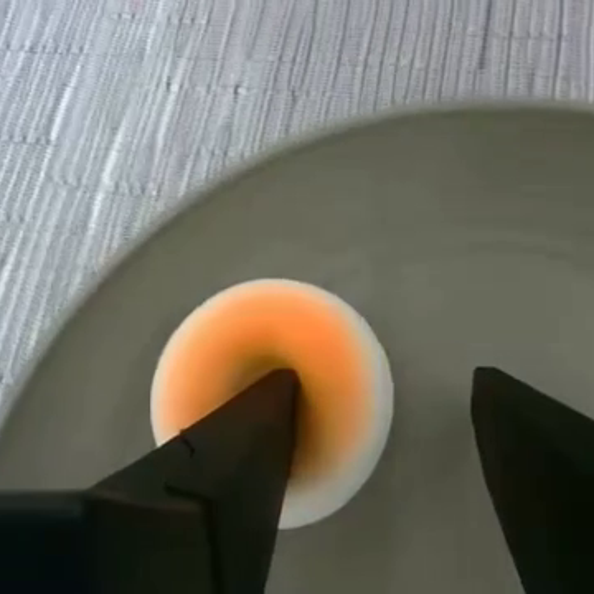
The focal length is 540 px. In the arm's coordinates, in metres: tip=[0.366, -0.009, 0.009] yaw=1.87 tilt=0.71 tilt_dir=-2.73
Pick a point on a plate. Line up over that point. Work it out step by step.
Plate: at (560, 245)
Where the gripper would land: (388, 396)
Offset right in the image ≈ 0.039 m
Offset up in the image ≈ 0.032 m
Image right, in the arm's axes = (cos(yaw), sin(yaw)) = (cos(1.87), sin(1.87)) = (-0.295, 0.956)
Image up, in the arm's axes = (-sin(yaw), cos(yaw)) = (-0.956, -0.295)
Move = offset right * image right + offset up * image up = 0.039 * (-0.295, 0.956) + 0.032 * (-0.956, -0.295) = (-0.042, 0.028) m
Target = tip + move = (0.366, -0.009) + (-0.042, 0.028) = (0.324, 0.019) m
Distance to move = sqrt((-0.042)^2 + 0.028^2) = 0.050 m
Already lined up (within 0.02 m)? 0.050 >= 0.02, so no
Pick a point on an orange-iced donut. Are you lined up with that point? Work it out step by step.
Orange-iced donut: at (274, 324)
Where the gripper would land: (388, 396)
Offset right in the image ≈ -0.021 m
Offset up in the image ≈ 0.012 m
Image right, in the arm's axes = (cos(yaw), sin(yaw)) = (cos(1.87), sin(1.87)) = (-0.295, 0.956)
Image up, in the arm's axes = (-sin(yaw), cos(yaw)) = (-0.956, -0.295)
Move = offset right * image right + offset up * image up = -0.021 * (-0.295, 0.956) + 0.012 * (-0.956, -0.295) = (-0.005, -0.024) m
Target = tip + move = (0.366, -0.009) + (-0.005, -0.024) = (0.361, -0.033) m
Distance to move = sqrt((-0.005)^2 + (-0.024)^2) = 0.025 m
Lined up (within 0.02 m)? 0.025 >= 0.02, so no
